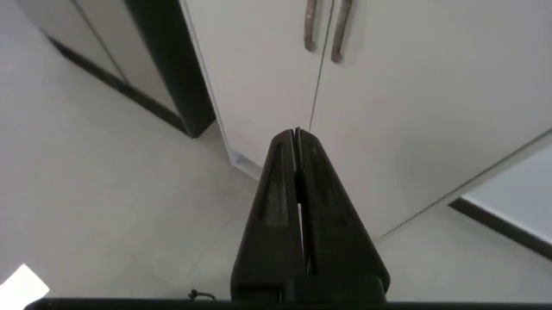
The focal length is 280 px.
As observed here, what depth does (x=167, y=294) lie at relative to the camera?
2.769 feet

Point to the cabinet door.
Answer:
(414, 112)

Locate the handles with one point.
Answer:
(341,31)
